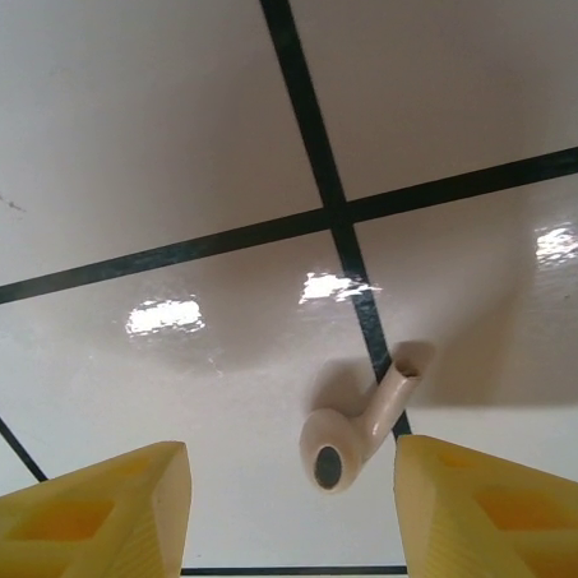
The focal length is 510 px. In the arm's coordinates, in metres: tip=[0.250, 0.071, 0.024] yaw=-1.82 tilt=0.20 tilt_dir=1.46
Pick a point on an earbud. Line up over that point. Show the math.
Earbud: pixel (337, 443)
Going straight down, the gripper lands at: (300, 421)
Offset right in the picture ≈ 0.008 m
Offset up in the picture ≈ 0.001 m
Picture right, in the arm's axes = (cos(yaw), sin(yaw)) = (cos(-1.82), sin(-1.82)) = (-0.247, -0.969)
Picture up, in the arm's axes = (-sin(yaw), cos(yaw)) = (0.969, -0.247)
Move = offset right · picture right + offset up · picture up = 0.008 · (-0.247, -0.969) + 0.001 · (0.969, -0.247) = (-0.001, -0.008) m
Target = tip + move = (0.250, 0.071) + (-0.001, -0.008) = (0.249, 0.063) m
Distance to move = √((-0.001)² + (-0.008)²) = 0.008 m
Lined up already (within 0.02 m)? 0.008 < 0.02, so yes
